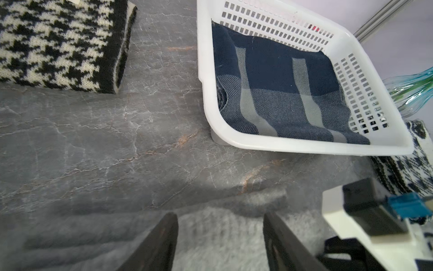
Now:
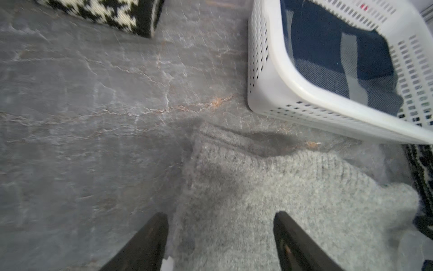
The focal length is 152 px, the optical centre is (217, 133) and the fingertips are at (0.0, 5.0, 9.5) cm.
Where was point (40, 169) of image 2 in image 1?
[14, 239]
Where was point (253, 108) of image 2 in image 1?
[216, 141]
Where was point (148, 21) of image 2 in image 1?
[110, 82]
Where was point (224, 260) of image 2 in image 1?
out of view
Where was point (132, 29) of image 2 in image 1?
[96, 91]
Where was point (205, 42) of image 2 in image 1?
[168, 86]
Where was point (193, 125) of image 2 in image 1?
[161, 167]
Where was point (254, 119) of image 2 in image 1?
[220, 149]
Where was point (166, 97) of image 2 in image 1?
[134, 145]
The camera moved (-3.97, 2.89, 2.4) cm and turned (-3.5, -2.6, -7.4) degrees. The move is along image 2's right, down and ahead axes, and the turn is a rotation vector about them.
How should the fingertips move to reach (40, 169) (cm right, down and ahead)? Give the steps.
Same point in image 1: (14, 239)
Lens distortion: small, but non-square pixels can throw off triangulation
Estimated depth ≈ 12.7 cm
Right of the camera ≈ -14.9 cm
Down from the camera ≈ 2.8 cm
Offset = (right, down, depth) - fingertips = (-14.9, 2.8, 12.7) - (0.0, 5.0, 9.5) = (-14.9, -2.2, 3.2) cm
If I closed now, would that point be between the fingertips? no
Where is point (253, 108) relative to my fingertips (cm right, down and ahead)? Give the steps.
Same point in image 1: (216, 141)
Lens distortion: small
With the camera's turn undone = (216, 141) rotated by (3.5, 2.6, 7.4) degrees = (222, 132)
Parallax in x = 222 - 253 = -31 px
Pixels from centre = 222 - 217 = 5 px
Depth = (focal length × move right - pixels from centre × move ahead) / parallax = (152 × (-3.97) - 5 × 2.4) / (-31) = (-603.44 - 12) / (-31) = -615.44 / (-31) = 19.9 cm
Right of the camera ≈ 4.8 cm
Down from the camera ≈ -3.0 cm
Offset = (right, down, depth) - fingertips = (4.8, -3.0, 19.9) - (0.0, 5.0, 9.5) = (4.8, -8.0, 10.4) cm
If I closed now, would that point be between the fingertips? no
